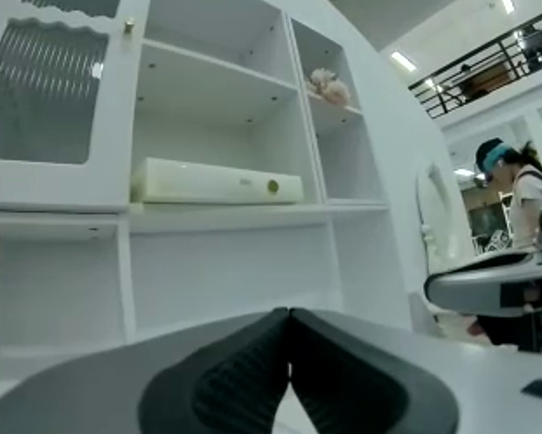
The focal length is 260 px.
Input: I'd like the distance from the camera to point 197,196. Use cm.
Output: Around 39.9cm
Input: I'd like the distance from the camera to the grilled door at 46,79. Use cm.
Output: Around 29.1cm
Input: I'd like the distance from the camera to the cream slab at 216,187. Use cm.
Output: Around 41.8cm
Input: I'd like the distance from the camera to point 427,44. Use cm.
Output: Around 451.2cm
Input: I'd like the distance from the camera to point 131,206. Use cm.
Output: Around 35.7cm
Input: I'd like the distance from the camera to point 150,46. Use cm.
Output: Around 41.1cm
